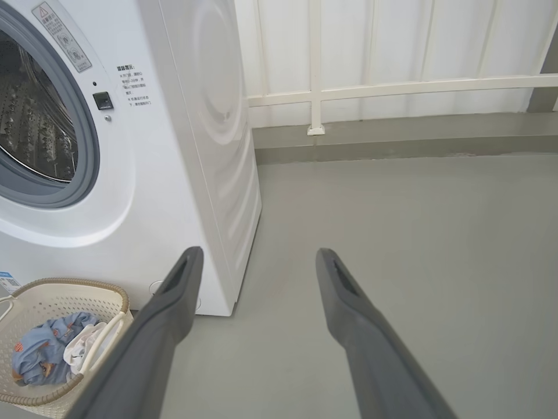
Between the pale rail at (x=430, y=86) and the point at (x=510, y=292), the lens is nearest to the point at (x=510, y=292).
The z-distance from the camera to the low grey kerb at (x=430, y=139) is 104.8 cm.
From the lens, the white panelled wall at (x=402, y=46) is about 103.2 cm away.
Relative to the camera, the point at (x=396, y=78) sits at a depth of 109.3 cm.
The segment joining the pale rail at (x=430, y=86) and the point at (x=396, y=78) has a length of 12.2 cm.
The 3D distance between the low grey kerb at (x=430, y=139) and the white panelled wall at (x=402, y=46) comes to 34.0 cm.
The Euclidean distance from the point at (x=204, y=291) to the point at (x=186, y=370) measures 14.6 cm.
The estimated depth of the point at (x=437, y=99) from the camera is 117.9 cm.
